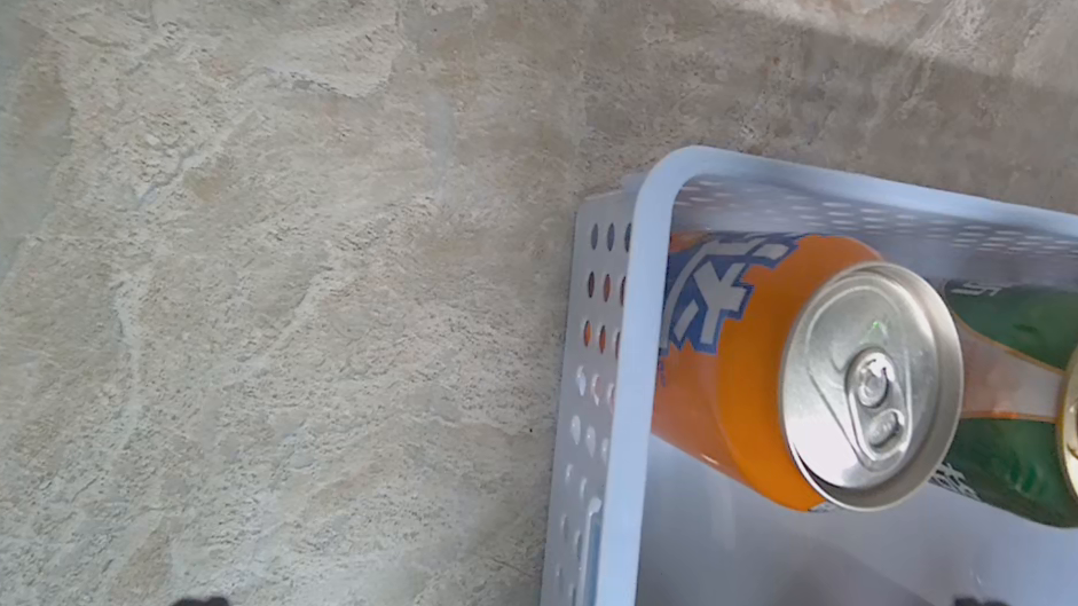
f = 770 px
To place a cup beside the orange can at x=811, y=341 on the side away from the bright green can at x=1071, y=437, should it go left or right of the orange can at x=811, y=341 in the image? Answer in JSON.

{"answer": "left"}

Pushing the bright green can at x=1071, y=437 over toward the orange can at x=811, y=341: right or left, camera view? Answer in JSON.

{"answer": "left"}

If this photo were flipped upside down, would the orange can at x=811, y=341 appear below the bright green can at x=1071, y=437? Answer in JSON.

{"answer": "yes"}

